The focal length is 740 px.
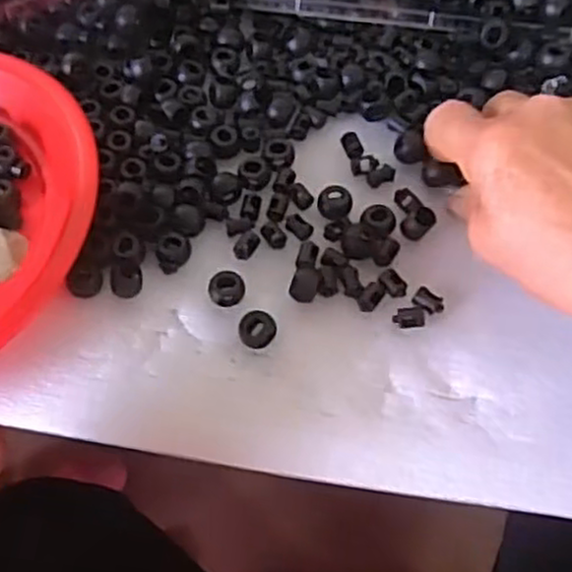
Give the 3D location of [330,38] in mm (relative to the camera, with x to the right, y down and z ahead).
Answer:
(26, -146, 443)

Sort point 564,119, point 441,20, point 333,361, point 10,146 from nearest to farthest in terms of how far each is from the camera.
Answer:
point 564,119 → point 333,361 → point 10,146 → point 441,20

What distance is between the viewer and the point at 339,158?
402mm

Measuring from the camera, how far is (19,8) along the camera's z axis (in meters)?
0.43

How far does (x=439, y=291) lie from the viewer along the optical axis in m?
0.36

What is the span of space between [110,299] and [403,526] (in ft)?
2.71

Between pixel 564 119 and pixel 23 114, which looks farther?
pixel 23 114

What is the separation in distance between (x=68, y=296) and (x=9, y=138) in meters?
0.10

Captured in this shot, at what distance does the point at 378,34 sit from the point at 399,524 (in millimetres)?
808

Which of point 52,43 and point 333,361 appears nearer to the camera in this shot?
point 333,361

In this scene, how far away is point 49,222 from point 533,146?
0.752 ft

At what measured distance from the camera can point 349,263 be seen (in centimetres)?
36.8

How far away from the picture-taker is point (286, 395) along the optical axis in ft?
1.12

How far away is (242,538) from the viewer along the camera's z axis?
1051 mm

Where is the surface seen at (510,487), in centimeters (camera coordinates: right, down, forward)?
(9.4, 8.5, 32.0)

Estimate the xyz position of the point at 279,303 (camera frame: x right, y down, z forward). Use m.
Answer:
(-0.004, 0.009, 0.358)

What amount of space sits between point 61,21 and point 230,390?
0.24m

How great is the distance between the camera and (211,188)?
1.253 feet

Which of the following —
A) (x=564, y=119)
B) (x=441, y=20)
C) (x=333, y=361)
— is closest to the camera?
(x=564, y=119)

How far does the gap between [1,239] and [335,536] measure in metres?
0.89

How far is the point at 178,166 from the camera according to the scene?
389mm

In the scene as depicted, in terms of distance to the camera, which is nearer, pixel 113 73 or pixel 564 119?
pixel 564 119

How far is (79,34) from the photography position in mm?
425
